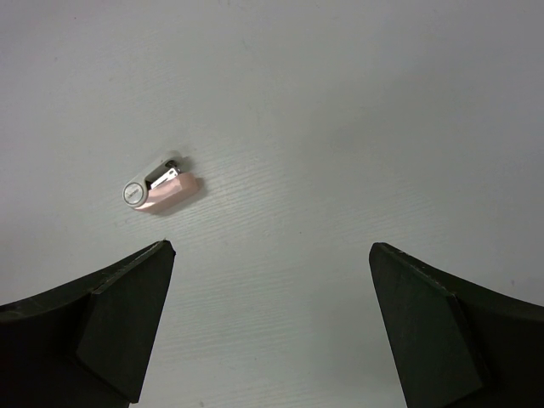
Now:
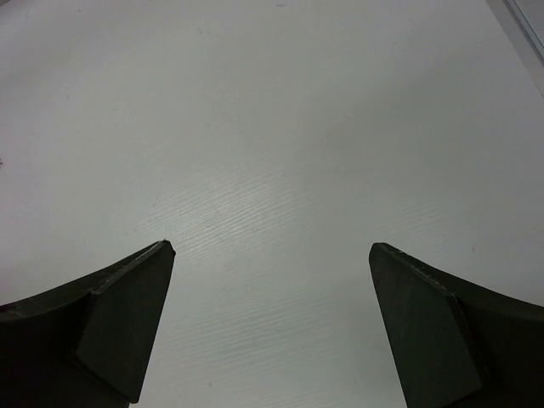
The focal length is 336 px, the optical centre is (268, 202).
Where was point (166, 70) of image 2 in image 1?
[174, 40]
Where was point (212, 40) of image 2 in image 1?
[230, 11]
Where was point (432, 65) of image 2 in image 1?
[484, 68]
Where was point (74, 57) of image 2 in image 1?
[66, 13]
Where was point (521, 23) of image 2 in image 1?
out of view
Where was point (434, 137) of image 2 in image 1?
[479, 151]
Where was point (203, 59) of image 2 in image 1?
[219, 33]
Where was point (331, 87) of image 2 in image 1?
[366, 82]
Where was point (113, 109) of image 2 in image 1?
[109, 79]
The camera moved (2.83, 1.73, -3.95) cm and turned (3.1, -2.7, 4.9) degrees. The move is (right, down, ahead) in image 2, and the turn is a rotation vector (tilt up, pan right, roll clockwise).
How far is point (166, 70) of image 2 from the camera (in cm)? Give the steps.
In image 1: (174, 40)
Lens distortion: small
With the camera's turn undone = (174, 40) rotated by (-3.1, 2.7, -4.9) degrees = (181, 71)
Parallax in x = 181 − 166 = 15 px
Pixels from centre = 181 − 268 = -87 px
Depth = (focal length × move right − pixels from centre × move ahead) / parallax = (336 × 2.83 − (-87) × (-3.95)) / 15 = (950.88 − 343.65) / 15 = 607.23 / 15 = 40.5 cm
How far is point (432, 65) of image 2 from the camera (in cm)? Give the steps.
In image 1: (484, 68)
Lens distortion: small
With the camera's turn undone = (484, 68) rotated by (-3.1, 2.7, -4.9) degrees = (490, 66)
Parallax in x = 490 − 432 = 58 px
Pixels from centre = 490 − 268 = 222 px
Depth = (focal length × move right − pixels from centre × move ahead) / parallax = (336 × 2.83 − 222 × (-3.95)) / 58 = (950.88 − (-876.9)) / 58 = 1827.78 / 58 = 31.5 cm
